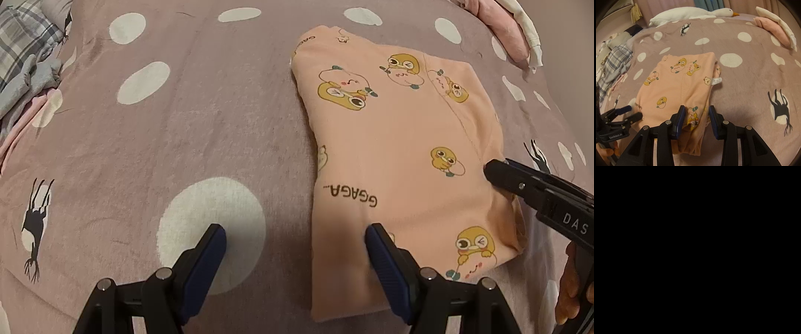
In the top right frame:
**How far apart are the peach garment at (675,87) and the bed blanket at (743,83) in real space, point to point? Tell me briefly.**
Roughly 5.4 inches.

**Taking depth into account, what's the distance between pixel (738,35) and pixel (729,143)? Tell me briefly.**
Straight line: 15.0 inches.

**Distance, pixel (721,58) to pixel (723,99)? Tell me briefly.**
It's about 5.1 inches.

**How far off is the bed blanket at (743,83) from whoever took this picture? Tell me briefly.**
The camera is 5.6 inches from the bed blanket at (743,83).

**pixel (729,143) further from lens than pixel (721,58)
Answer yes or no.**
no

